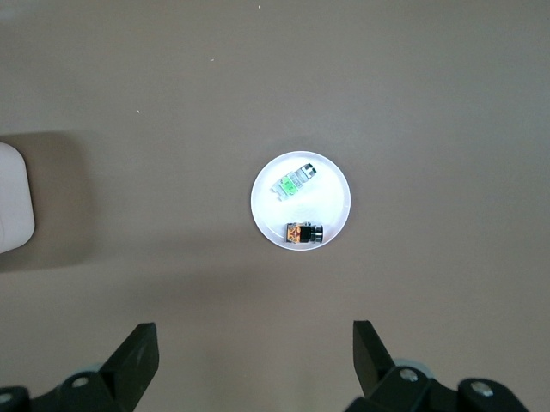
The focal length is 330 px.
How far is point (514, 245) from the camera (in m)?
0.64
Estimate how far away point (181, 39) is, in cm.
60.5
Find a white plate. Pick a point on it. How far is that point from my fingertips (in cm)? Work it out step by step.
Where the fingertips would meet: pixel (254, 328), depth ≈ 16.4 cm
White plate: pixel (332, 190), depth ≈ 62.8 cm
Forward = object depth - fingertip depth = 62.8 - 16.4 = 46.4 cm
Right of the fingertips ≈ 11.5 cm
Down from the fingertips ≈ -9.1 cm
Distance = sqrt(forward^2 + right^2 + down^2) = sqrt(46.4^2 + 11.5^2 + (-9.1)^2) = 48.7 cm
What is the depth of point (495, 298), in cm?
65.1
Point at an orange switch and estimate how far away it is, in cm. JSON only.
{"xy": [301, 232], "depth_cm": 60.8}
